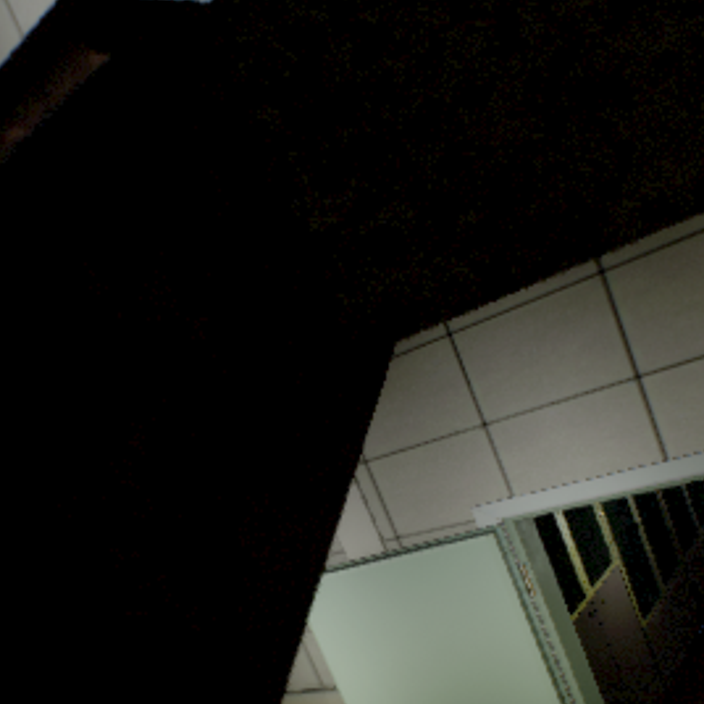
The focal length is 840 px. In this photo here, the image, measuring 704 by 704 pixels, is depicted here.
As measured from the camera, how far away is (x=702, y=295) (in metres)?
3.62

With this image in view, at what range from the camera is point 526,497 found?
424cm

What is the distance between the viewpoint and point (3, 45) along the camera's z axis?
5595mm

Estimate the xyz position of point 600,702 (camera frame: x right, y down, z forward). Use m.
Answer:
(1.42, 2.00, 4.47)

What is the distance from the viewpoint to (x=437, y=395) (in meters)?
4.44

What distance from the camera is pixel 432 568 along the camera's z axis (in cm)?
454

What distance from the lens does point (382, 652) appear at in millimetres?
4823

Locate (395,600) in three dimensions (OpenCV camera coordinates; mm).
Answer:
(257, 1461, 4700)

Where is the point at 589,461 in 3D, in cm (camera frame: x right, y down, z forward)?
(115, 55, 404)

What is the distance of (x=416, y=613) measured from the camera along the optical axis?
465 cm

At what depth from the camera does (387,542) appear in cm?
485

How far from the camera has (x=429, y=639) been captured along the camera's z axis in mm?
4639
